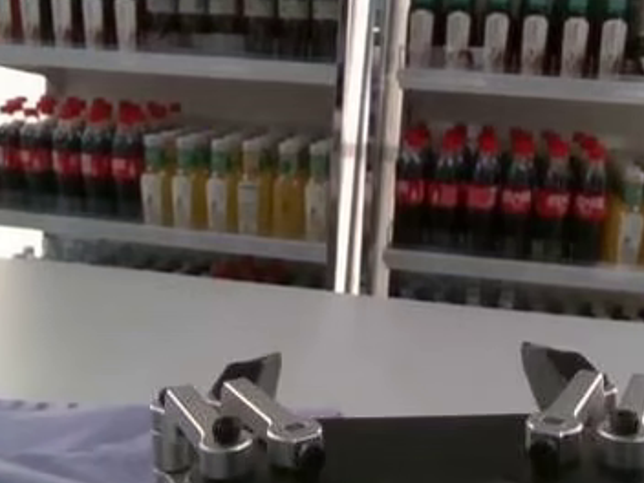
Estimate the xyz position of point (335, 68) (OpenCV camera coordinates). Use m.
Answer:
(0.029, -0.336, 1.180)

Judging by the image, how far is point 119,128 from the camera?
1328 millimetres

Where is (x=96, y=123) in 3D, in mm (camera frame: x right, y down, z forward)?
(-481, -254, 1360)

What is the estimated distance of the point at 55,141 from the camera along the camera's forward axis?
4.471 ft

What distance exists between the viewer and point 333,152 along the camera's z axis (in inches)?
43.51

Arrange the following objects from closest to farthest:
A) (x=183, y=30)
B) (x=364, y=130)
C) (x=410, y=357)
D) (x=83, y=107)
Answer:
(x=410, y=357)
(x=364, y=130)
(x=183, y=30)
(x=83, y=107)

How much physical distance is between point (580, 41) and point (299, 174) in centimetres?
60.6

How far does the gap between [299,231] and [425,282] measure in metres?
0.325

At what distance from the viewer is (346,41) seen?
1054 mm

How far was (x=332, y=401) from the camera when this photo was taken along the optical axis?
1.577ft

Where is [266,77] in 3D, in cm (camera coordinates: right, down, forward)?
(-10.8, -32.4, 121.5)

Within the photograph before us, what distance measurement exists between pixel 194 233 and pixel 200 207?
5.8cm

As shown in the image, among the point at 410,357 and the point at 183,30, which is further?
the point at 183,30

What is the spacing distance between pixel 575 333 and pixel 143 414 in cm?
43.0

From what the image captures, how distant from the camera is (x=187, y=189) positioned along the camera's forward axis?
4.298ft

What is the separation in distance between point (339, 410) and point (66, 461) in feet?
0.608

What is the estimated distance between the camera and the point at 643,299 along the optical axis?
129.1 centimetres

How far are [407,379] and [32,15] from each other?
4.063 ft

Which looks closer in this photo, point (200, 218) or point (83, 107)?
point (200, 218)

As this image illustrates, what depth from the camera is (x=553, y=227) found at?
1134 millimetres

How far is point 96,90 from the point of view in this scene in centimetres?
168.7

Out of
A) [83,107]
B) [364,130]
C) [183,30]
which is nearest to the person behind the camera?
[364,130]

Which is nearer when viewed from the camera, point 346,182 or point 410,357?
point 410,357
